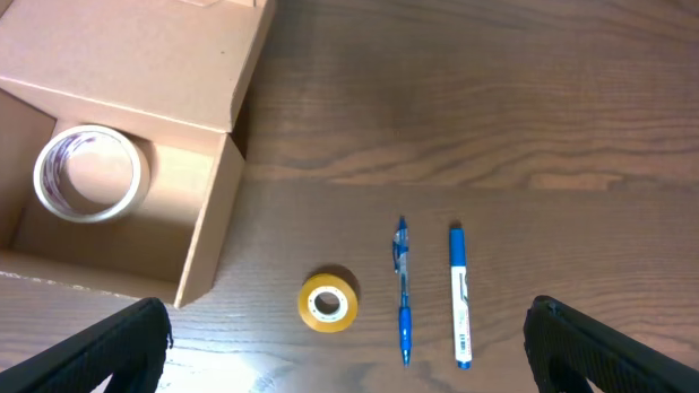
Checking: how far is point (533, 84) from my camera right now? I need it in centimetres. 42.8 centimetres
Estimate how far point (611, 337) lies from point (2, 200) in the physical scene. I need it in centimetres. 41.4 centimetres
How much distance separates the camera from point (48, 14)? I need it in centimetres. 28.3 centimetres
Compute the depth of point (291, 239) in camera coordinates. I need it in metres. 0.370 metres
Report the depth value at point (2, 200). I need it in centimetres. 30.2 centimetres
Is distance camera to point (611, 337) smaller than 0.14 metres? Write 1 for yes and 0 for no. 1
